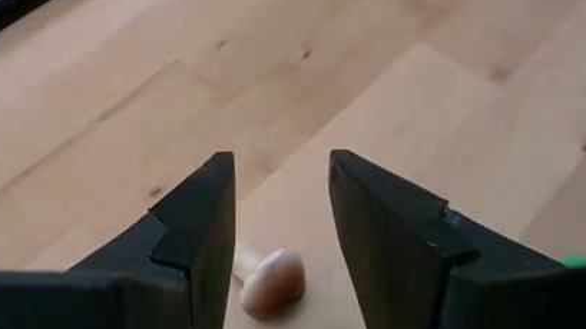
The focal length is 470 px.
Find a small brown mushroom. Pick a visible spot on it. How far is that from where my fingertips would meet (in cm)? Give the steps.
Where the fingertips would meet: at (278, 177), depth ≈ 11.0 cm
Small brown mushroom: at (270, 278), depth ≈ 17.3 cm
Forward = object depth - fingertip depth = 17.3 - 11.0 = 6.3 cm
Right of the fingertips ≈ 0.3 cm
Down from the fingertips ≈ 4.9 cm
Total distance = √(forward² + right² + down²) = √(6.3² + 0.3² + 4.9²) = 8.0 cm
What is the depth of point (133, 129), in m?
0.25
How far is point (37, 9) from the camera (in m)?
0.33
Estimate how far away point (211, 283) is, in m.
0.08
